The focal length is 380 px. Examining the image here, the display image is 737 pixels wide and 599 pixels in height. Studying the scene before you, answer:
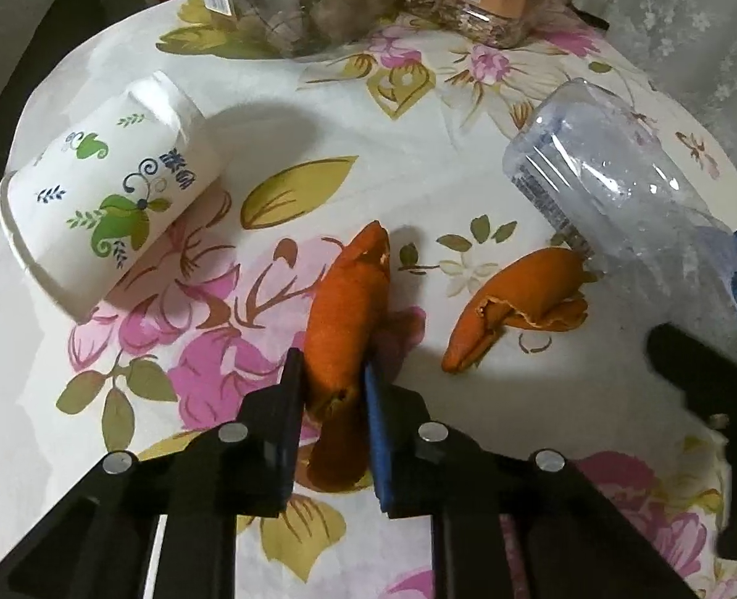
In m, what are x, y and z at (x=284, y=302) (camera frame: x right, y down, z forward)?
(-0.030, 0.001, 0.134)

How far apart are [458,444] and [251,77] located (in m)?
0.188

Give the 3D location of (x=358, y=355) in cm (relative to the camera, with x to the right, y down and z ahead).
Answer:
(-0.3, 1.6, 11.1)

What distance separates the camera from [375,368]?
0.360ft

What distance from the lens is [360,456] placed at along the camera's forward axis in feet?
0.356

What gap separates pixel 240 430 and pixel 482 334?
80 millimetres

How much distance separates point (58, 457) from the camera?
0.354 ft

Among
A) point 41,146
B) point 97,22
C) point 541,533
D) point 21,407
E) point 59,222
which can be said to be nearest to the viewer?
point 541,533

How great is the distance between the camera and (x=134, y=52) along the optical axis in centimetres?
17.6

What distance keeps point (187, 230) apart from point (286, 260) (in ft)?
0.145

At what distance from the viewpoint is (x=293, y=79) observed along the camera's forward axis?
0.542 feet

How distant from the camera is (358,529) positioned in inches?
4.34

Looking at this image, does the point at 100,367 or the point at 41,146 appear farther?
the point at 41,146

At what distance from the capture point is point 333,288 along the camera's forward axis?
118mm

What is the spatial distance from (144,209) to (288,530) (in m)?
0.116

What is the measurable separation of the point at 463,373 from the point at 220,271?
9.7cm

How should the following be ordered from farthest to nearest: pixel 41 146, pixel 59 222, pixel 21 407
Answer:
pixel 41 146
pixel 21 407
pixel 59 222

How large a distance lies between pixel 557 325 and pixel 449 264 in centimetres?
4.7

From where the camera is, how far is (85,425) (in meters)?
0.114

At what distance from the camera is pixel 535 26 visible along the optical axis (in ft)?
0.642

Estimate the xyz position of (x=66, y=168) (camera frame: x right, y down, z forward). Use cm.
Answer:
(-9.9, -4.1, 9.1)

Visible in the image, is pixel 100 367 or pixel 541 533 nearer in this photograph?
pixel 541 533

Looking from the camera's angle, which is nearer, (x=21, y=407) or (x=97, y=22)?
(x=21, y=407)
